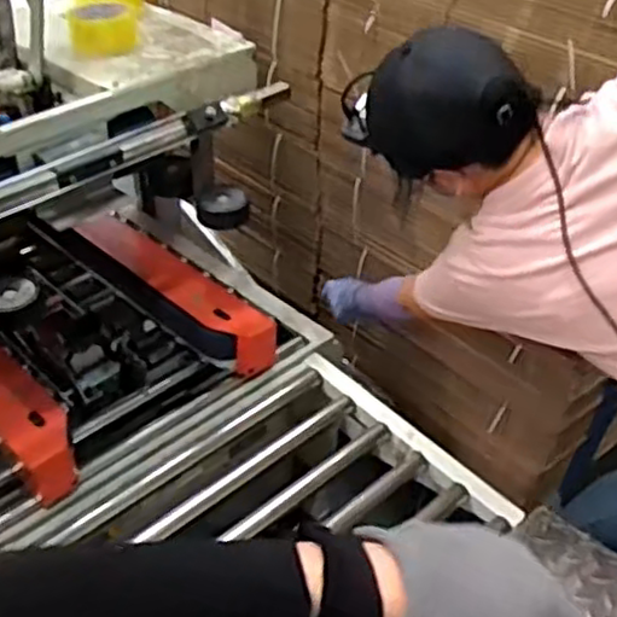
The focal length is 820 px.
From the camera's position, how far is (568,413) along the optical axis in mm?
1416

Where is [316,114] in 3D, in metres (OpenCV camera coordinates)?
(0.014, -0.367, 1.573)

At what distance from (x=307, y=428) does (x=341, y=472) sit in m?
0.088

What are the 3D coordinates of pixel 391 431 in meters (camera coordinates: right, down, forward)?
(0.126, 0.188, 1.258)

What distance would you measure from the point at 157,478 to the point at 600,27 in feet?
2.794

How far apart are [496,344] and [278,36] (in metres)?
0.699

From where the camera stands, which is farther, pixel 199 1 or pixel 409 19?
pixel 199 1

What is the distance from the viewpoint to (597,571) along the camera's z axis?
109.1 cm

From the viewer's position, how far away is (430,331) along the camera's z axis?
4.943ft

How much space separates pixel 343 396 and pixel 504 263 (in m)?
0.384

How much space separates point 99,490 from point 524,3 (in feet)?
2.961

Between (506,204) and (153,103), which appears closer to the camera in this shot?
(506,204)

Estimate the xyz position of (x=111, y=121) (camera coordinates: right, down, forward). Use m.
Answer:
(-0.274, -0.259, 1.131)

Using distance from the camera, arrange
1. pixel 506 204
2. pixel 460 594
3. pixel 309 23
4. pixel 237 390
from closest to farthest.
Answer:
pixel 460 594
pixel 506 204
pixel 237 390
pixel 309 23

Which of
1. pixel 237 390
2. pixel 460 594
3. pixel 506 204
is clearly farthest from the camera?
pixel 237 390

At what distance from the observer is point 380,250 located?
5.178ft

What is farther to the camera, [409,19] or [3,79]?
[409,19]

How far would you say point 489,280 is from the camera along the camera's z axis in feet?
3.451

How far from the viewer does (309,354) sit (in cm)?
137.6

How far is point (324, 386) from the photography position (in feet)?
4.345

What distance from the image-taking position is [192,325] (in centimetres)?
134.4

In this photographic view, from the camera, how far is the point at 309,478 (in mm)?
1206

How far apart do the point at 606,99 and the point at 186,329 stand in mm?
725
